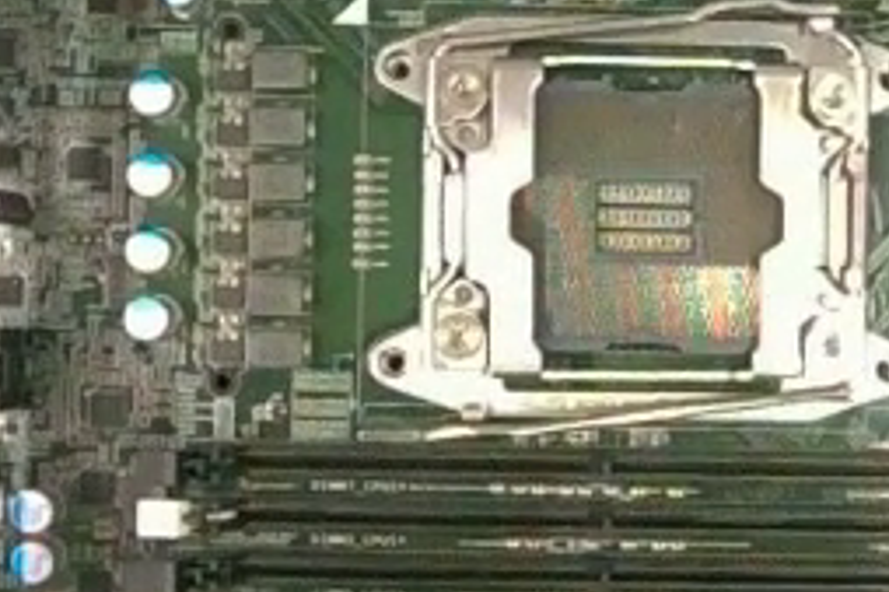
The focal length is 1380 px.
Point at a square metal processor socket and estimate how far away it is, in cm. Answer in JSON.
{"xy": [649, 180], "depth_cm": 26.5}
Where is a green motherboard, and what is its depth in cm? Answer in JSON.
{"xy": [460, 117], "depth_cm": 26.2}
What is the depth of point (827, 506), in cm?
26.6
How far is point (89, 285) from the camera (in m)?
0.265
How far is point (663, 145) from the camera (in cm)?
26.6
